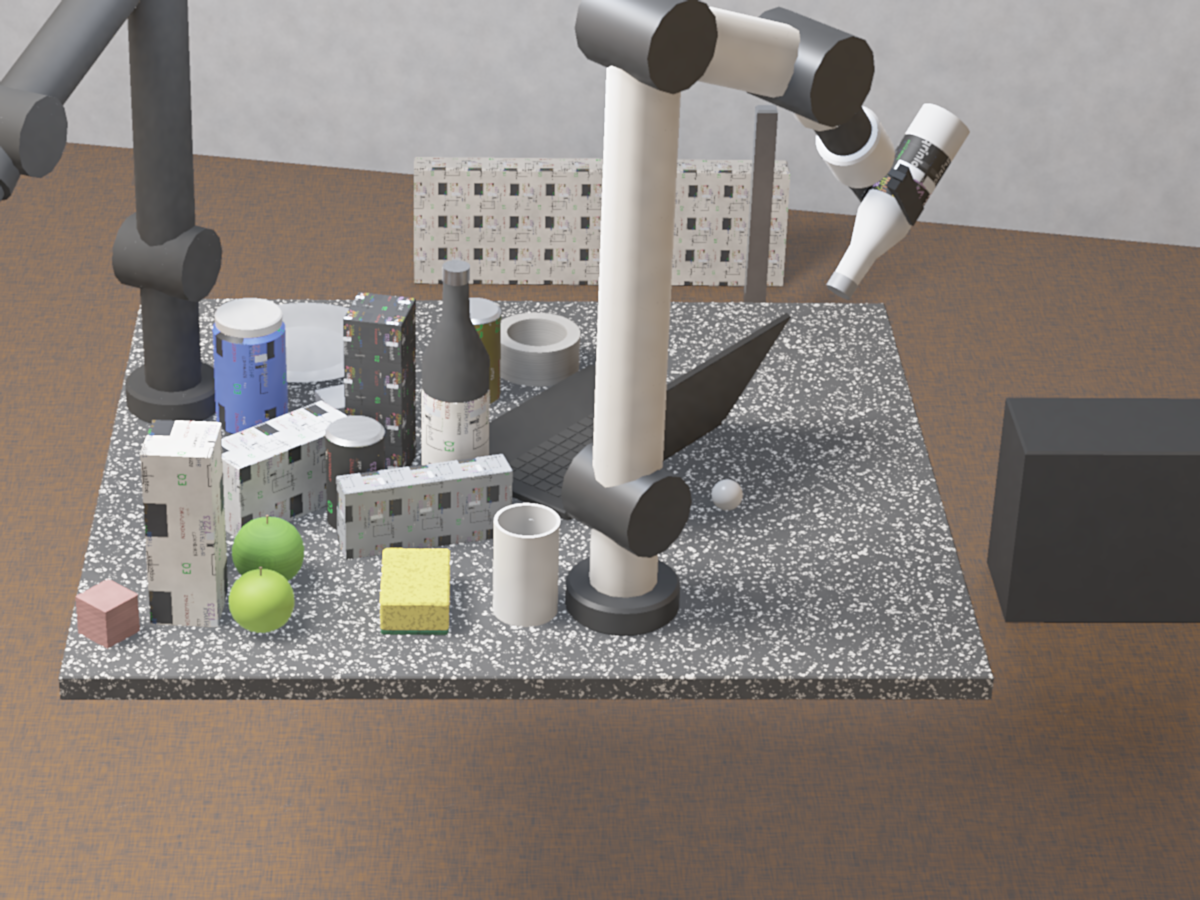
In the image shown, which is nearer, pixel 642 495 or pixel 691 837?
pixel 642 495

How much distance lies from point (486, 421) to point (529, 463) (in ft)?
0.47

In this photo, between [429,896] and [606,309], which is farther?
[429,896]

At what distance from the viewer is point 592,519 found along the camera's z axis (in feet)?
9.70

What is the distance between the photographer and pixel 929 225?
580.9cm

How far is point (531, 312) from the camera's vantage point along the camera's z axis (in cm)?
365.0

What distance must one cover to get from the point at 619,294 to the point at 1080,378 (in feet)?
8.44

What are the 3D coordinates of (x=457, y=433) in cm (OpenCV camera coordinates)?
(-15.9, -1.8, 313.8)

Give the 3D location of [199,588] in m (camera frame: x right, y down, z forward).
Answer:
(-0.423, 0.146, 2.961)

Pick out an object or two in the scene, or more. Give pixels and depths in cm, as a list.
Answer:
- bottle (881, 206): 307.0 cm
- box (383, 370): 318.3 cm

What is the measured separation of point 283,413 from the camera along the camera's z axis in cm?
334.9

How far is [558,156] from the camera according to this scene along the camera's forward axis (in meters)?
5.88

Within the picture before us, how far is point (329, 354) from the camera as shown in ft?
11.56

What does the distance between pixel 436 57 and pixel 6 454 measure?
1.43 metres

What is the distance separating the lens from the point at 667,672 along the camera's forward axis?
293.6cm

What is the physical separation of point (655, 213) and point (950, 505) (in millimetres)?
2141

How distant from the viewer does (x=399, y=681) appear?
9.571 feet

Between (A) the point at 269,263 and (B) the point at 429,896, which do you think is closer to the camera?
(B) the point at 429,896
